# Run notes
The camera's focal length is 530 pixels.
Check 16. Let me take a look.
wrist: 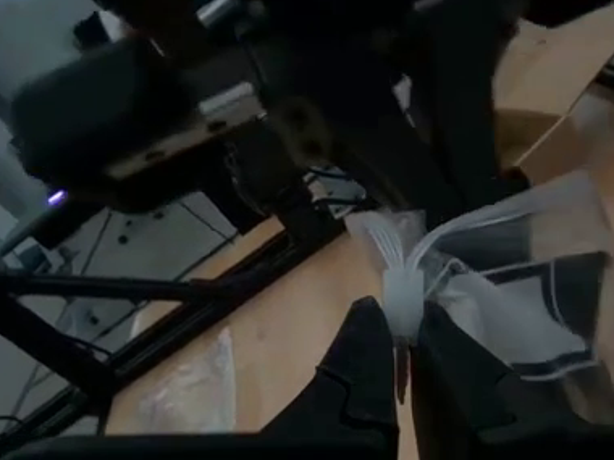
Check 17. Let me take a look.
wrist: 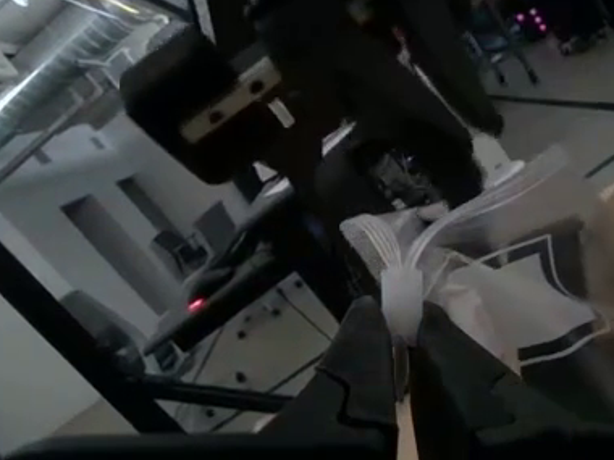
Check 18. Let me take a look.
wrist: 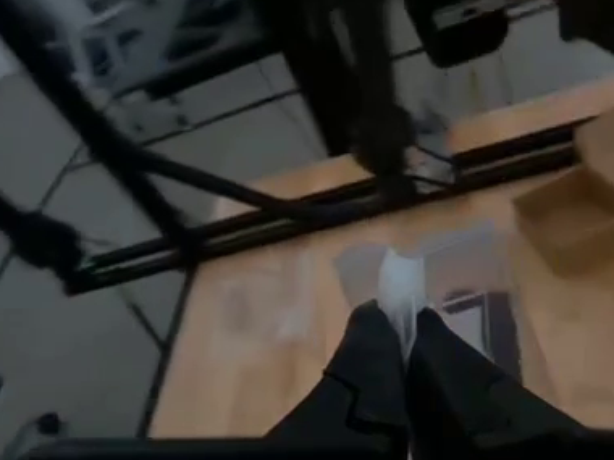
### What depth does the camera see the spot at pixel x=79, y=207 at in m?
2.942

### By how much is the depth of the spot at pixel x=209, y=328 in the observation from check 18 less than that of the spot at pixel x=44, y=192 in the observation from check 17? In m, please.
4.230

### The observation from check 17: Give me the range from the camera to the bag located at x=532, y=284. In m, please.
0.119

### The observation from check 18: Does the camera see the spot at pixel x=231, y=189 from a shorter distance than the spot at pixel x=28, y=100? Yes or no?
Yes

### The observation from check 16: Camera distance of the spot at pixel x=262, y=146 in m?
0.586

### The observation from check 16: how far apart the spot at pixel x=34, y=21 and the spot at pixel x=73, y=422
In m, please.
4.894

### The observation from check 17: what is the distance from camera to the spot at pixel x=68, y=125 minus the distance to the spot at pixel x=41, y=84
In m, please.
0.712

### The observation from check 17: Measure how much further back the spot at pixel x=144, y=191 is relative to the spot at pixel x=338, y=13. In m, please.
5.132

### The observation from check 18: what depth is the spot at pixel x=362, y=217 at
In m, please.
0.809

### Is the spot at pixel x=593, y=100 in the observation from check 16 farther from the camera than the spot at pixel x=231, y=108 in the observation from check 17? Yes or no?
Yes

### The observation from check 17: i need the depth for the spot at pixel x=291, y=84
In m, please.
0.204

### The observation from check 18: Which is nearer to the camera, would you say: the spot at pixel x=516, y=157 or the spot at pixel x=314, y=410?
spot at pixel x=314, y=410

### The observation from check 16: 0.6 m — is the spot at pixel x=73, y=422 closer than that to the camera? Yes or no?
No

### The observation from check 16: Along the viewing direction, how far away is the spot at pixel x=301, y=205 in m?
0.652

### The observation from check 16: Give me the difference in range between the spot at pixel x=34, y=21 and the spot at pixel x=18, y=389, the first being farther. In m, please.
1.617

